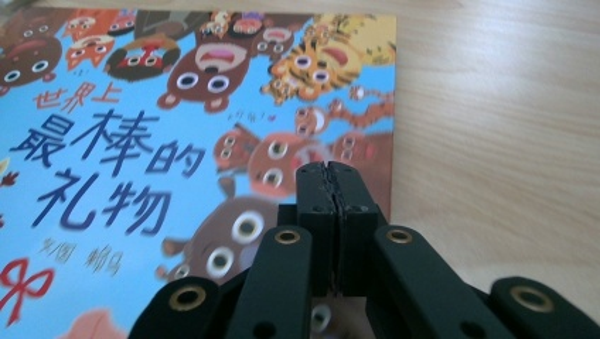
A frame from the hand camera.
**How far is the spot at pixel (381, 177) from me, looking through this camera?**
10.5 centimeters

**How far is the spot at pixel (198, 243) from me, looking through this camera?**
9.7 centimeters

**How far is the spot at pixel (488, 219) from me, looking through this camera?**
13.2 centimeters

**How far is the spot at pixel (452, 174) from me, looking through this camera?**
14.5 centimeters

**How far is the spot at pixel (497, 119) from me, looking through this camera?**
15.8 centimeters

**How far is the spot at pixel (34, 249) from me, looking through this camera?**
10.5 centimeters

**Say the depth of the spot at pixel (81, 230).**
10.3 centimeters

